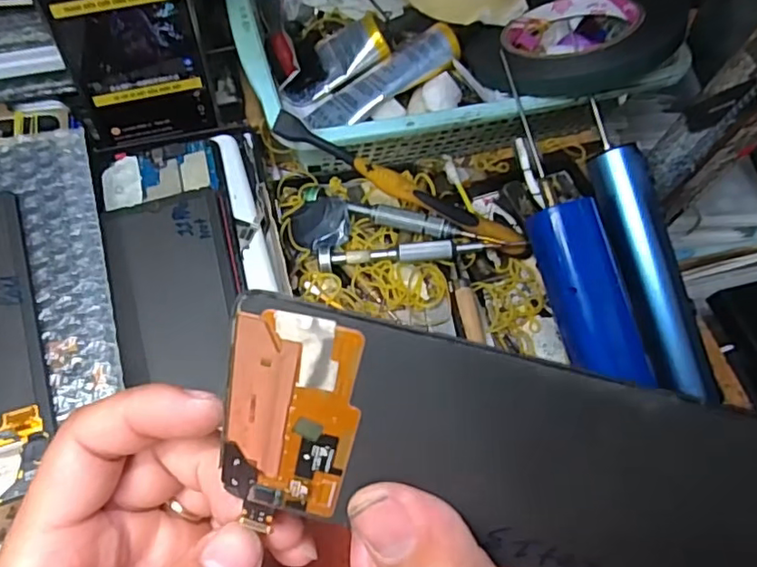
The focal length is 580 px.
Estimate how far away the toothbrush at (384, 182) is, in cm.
32.7
